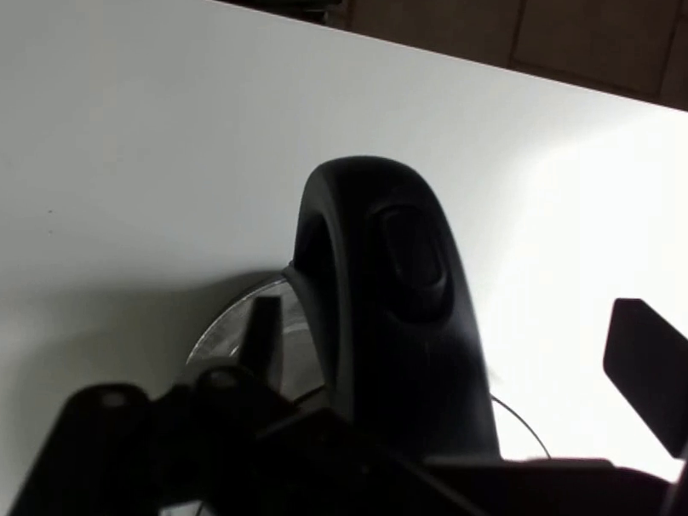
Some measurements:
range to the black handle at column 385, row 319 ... 166mm
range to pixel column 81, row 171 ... 338mm
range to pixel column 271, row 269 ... 367mm
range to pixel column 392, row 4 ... 1094mm
